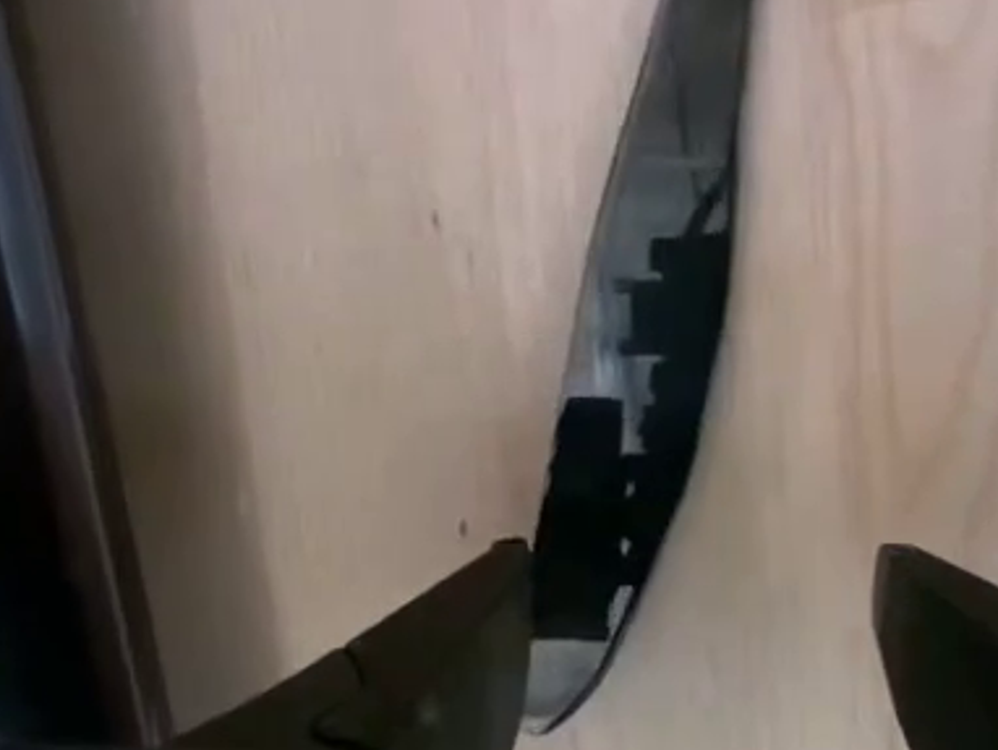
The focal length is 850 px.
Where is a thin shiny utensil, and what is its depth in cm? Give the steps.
Location: (643, 375)
Opposite edges: (572, 332), (713, 358)
Size in the image = sqrt((713 - 572)^2 + (358 - 332)^2) = 143 px
True size: about 2.1 cm
Distance = focal length * true size / size in the image = 850 * 2.1 / 143 = 12.5 cm
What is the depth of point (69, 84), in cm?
13.9
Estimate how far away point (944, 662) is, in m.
0.085
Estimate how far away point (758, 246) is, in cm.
12.1
